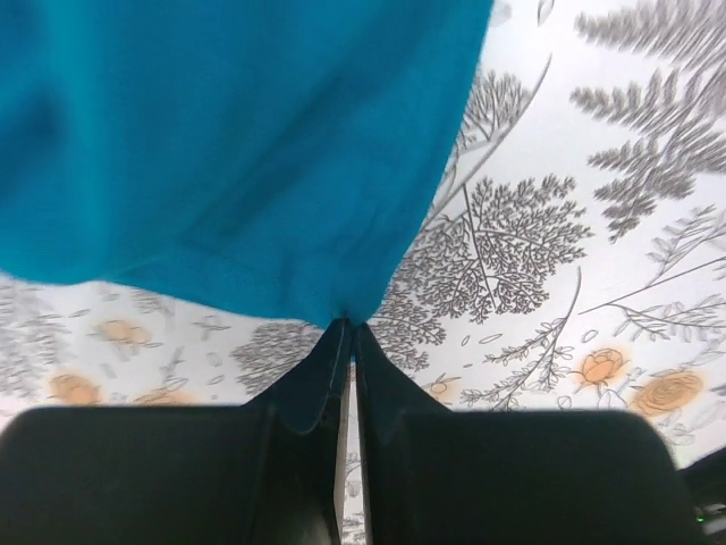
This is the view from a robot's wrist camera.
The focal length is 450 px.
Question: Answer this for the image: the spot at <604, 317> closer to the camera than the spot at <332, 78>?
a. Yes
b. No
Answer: b. No

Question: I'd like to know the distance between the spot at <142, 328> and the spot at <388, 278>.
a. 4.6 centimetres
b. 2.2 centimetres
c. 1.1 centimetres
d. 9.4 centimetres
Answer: d. 9.4 centimetres

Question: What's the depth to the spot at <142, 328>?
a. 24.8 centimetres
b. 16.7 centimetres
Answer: b. 16.7 centimetres

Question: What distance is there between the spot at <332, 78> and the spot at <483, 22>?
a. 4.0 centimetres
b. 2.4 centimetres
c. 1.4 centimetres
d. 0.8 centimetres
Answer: a. 4.0 centimetres

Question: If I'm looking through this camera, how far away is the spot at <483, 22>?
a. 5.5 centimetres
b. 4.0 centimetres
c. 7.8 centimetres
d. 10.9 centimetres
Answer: d. 10.9 centimetres

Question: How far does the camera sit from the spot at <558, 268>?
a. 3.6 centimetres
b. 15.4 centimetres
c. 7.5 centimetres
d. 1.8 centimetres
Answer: b. 15.4 centimetres

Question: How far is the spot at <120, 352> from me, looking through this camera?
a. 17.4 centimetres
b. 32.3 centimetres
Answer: a. 17.4 centimetres

